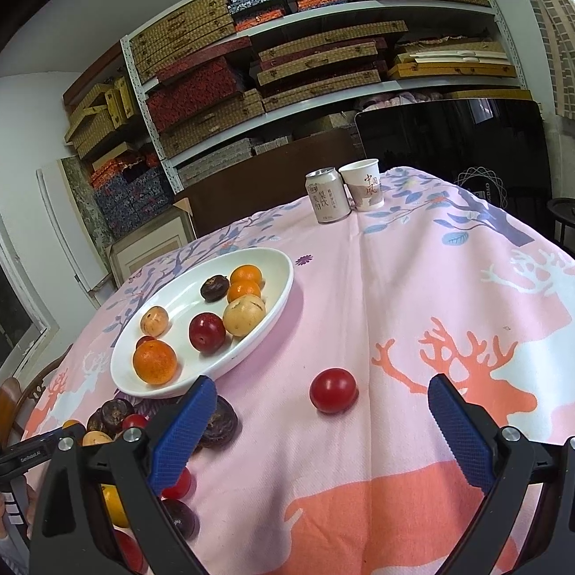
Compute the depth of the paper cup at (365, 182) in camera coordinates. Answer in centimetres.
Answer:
Roughly 43 centimetres.
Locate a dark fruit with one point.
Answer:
(219, 421)
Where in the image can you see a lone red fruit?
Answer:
(333, 390)
